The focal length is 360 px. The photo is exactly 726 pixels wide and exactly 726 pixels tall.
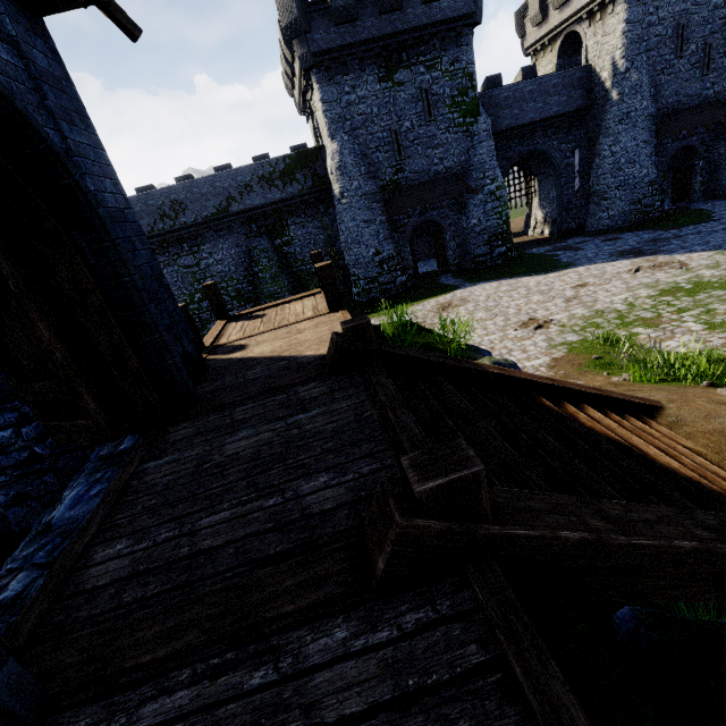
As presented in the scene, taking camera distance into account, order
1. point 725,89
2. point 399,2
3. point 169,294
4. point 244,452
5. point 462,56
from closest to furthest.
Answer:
1. point 244,452
2. point 169,294
3. point 399,2
4. point 462,56
5. point 725,89

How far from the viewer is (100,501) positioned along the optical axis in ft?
11.0

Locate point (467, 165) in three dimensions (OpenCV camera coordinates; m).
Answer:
(6.96, -13.13, 24.08)

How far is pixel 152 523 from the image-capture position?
295cm

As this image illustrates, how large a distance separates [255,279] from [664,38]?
103 ft

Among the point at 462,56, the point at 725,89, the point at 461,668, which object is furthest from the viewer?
the point at 725,89

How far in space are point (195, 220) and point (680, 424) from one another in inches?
1080

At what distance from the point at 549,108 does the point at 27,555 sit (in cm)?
3482

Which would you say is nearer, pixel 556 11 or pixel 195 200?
pixel 195 200

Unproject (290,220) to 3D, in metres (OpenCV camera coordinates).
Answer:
(-5.22, -10.32, 26.31)

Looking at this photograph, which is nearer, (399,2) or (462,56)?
(399,2)

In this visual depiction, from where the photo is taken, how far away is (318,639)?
1.82 meters

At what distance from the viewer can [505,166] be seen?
1088 inches

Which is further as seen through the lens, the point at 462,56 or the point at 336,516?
the point at 462,56

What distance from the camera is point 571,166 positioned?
28562mm

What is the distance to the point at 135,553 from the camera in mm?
2695

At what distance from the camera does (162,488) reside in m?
3.37

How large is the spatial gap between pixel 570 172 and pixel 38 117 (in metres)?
34.2

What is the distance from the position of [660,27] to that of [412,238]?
20074mm

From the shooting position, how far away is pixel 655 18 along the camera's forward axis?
22922 mm

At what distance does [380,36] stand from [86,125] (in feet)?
73.6

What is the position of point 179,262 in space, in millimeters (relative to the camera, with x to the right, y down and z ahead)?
(-13138, -7199, 26031)

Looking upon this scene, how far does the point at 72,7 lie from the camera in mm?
4242
